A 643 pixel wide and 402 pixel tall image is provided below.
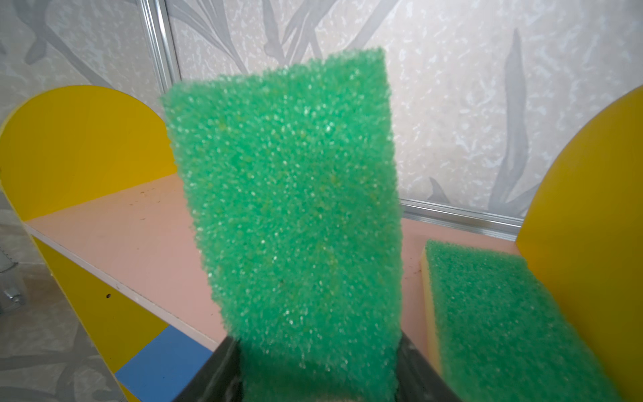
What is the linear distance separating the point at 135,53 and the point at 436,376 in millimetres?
597

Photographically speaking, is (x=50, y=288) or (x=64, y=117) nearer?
(x=64, y=117)

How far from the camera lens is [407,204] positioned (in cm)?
34.0

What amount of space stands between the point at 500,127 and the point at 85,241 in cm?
47.8

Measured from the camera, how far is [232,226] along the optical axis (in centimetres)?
7.1

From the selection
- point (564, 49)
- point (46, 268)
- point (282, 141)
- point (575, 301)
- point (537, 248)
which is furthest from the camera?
point (46, 268)

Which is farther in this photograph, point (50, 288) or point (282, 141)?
point (50, 288)

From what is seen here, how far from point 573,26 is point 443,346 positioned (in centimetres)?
32.4

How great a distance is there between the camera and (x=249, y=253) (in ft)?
0.236

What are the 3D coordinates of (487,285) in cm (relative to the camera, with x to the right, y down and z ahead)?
(11.2, 5.0, 14.5)

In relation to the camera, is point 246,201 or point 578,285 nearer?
point 246,201

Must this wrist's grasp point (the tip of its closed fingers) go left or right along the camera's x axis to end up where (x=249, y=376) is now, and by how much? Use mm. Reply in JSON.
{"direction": "left", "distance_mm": 20}

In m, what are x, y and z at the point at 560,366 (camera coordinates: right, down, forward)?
(0.113, 0.070, 0.103)

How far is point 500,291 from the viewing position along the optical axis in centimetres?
14.1

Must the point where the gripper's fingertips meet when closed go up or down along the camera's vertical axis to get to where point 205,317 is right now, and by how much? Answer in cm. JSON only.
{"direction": "down", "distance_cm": 2.1}

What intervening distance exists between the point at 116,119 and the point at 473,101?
47.5cm

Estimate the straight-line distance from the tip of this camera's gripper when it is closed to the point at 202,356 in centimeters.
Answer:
40.8

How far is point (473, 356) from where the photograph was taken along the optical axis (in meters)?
0.107

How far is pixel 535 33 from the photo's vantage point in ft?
0.785

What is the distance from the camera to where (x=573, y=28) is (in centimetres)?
22.7

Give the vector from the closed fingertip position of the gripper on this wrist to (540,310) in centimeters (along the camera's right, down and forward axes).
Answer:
(13.0, 0.7, 3.4)

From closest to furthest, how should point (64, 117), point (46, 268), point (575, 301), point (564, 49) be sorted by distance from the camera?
point (575, 301), point (564, 49), point (64, 117), point (46, 268)

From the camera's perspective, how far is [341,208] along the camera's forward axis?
6.8cm

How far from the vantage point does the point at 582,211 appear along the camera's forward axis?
0.466ft

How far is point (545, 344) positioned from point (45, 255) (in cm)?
47.0

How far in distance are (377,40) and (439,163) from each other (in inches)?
7.05

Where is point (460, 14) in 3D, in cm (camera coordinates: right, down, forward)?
(16.9, -20.2, 25.9)
